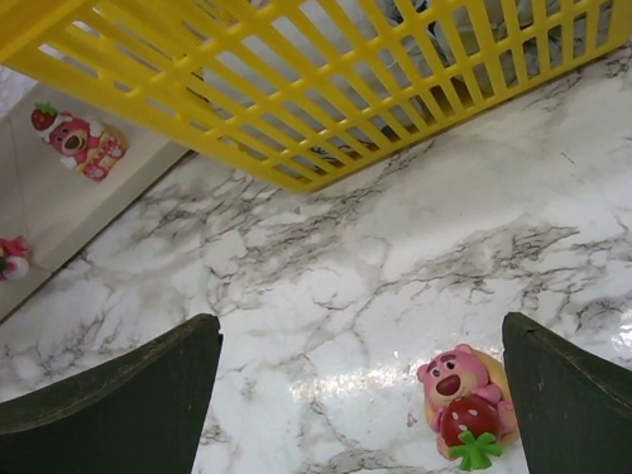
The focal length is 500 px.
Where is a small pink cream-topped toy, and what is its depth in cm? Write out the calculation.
Location: (469, 405)
Opposite edges: (454, 349), (484, 468)
Size in the image = √((484 - 454)² + (468 - 349)²) = 123 px
Real size ≈ 6.5 cm
Depth = focal length · real size / size in the image = 500 · 6.5 / 123 = 26.4 cm
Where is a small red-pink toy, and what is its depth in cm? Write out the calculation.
Location: (90, 145)
Opposite edges: (63, 162), (86, 117)
Size in the image = √((86 - 63)² + (162 - 117)²) = 51 px
Real size ≈ 4.6 cm
Depth = focal length · real size / size in the image = 500 · 4.6 / 51 = 45.1 cm
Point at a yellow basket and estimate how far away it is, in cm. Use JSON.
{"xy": [152, 38], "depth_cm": 21.3}
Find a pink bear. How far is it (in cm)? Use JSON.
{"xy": [455, 376], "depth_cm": 26.6}
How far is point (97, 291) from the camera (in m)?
0.472
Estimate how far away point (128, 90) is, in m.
0.249
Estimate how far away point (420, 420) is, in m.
0.307
